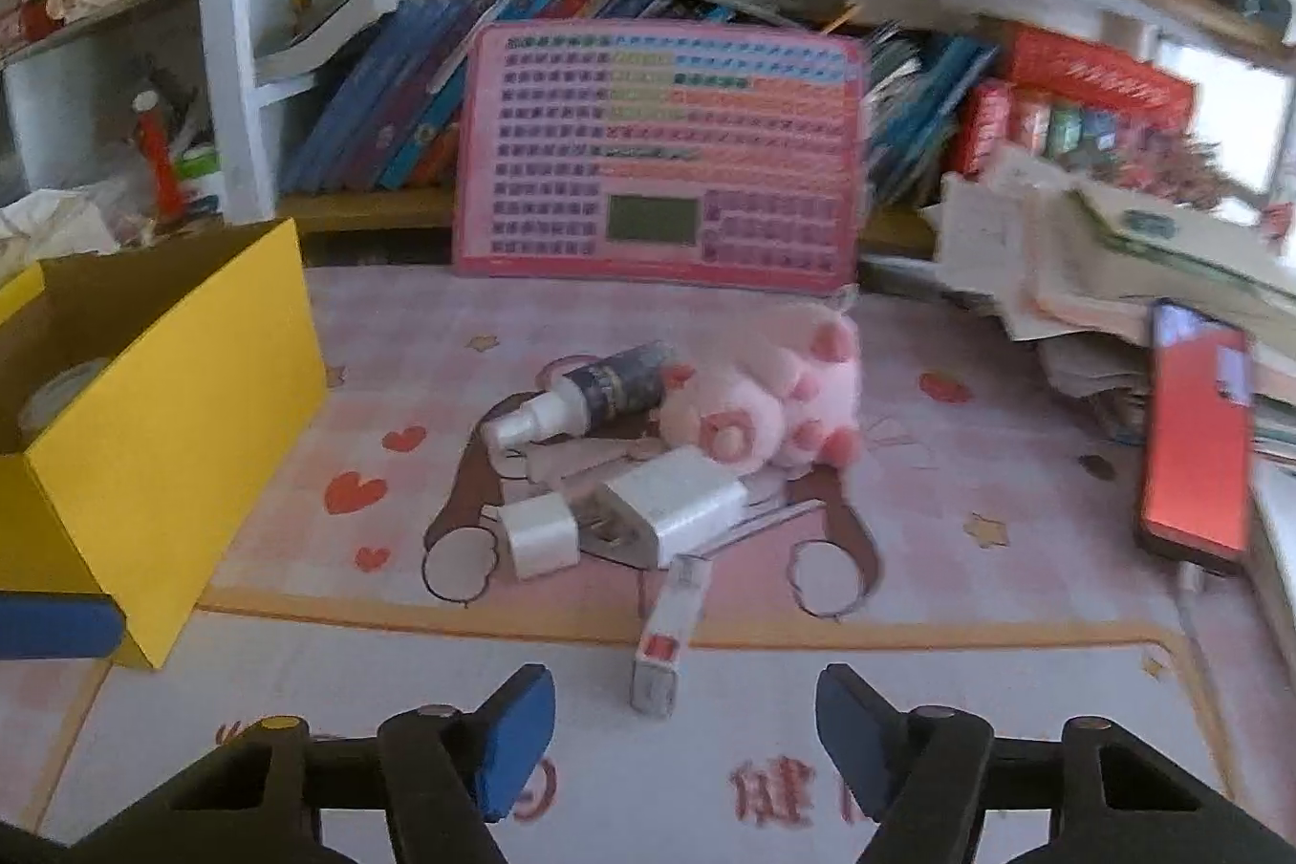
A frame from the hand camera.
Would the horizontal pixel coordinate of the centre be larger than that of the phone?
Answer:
No
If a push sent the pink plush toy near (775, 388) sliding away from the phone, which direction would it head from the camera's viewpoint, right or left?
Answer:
Left
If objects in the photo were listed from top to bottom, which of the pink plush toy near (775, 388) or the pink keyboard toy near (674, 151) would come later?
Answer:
The pink plush toy
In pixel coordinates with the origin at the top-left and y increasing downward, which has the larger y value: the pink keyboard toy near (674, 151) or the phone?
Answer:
The phone
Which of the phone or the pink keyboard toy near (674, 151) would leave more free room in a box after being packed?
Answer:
The phone
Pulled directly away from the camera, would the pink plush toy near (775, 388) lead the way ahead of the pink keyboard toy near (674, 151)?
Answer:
No
